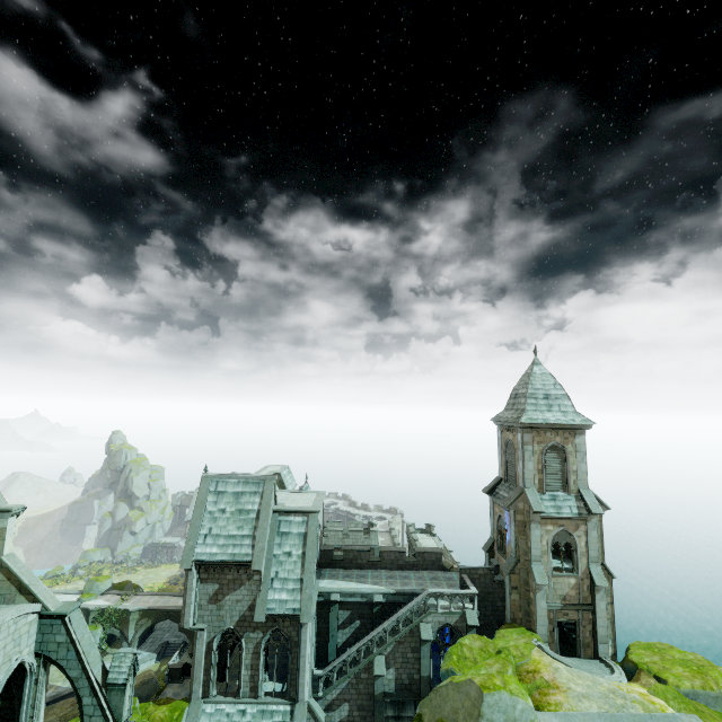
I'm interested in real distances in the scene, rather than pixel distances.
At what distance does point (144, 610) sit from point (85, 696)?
34774 millimetres

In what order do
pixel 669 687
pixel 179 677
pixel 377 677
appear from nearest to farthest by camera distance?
1. pixel 669 687
2. pixel 377 677
3. pixel 179 677

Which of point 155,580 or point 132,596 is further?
point 155,580

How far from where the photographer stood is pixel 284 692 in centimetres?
2450

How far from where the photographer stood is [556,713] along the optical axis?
16672mm

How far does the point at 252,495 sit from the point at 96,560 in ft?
227

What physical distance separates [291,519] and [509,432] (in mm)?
18866

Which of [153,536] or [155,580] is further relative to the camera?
[153,536]

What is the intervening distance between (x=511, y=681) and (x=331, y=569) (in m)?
19.1

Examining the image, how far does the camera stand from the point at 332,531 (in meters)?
48.9

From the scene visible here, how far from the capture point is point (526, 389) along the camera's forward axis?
2931 cm

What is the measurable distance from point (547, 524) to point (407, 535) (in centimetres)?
2999

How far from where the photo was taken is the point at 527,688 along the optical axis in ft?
61.0

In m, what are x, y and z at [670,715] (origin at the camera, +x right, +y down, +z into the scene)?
(14.34, 16.43, 16.72)

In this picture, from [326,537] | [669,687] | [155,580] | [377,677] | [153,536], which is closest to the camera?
[669,687]

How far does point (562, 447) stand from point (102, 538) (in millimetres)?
92173

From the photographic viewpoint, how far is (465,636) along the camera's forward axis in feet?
76.5

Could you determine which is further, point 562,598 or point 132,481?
point 132,481

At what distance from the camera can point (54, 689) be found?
39594 mm

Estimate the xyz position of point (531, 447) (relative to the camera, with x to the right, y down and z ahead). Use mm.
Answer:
(13057, 6593, 27578)

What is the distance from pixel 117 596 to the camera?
50.1 meters

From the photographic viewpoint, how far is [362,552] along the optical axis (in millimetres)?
31641

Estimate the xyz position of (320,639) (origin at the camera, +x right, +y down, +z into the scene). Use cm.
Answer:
(-304, 2109, 2738)
